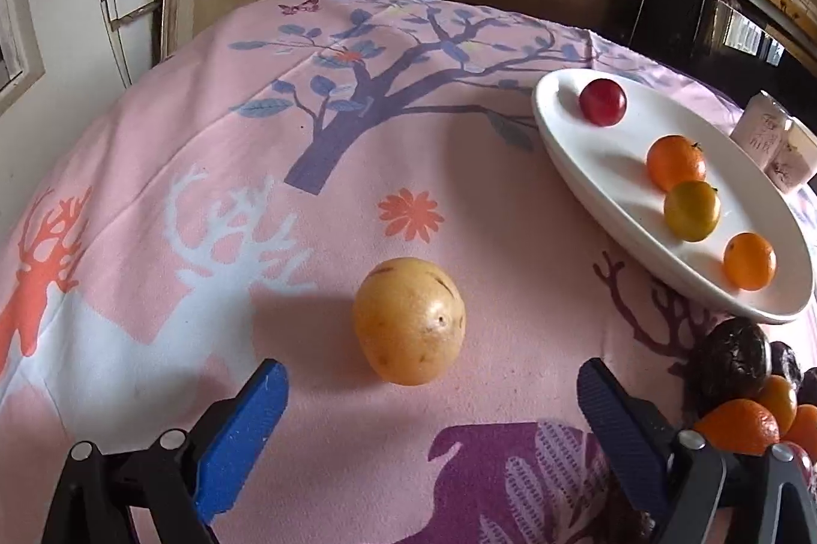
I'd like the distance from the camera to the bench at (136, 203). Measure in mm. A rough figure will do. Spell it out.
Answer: One hundred fifty-three millimetres
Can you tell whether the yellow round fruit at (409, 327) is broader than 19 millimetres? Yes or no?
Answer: Yes
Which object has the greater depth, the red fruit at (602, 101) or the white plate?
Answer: The red fruit
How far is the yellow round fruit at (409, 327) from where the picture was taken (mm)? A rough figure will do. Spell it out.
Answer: One hundred nine millimetres
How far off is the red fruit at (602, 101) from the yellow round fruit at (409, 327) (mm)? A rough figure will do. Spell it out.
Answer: Two hundred thirty-seven millimetres
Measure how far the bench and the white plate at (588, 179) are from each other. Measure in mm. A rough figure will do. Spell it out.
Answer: Two hundred thirty-five millimetres
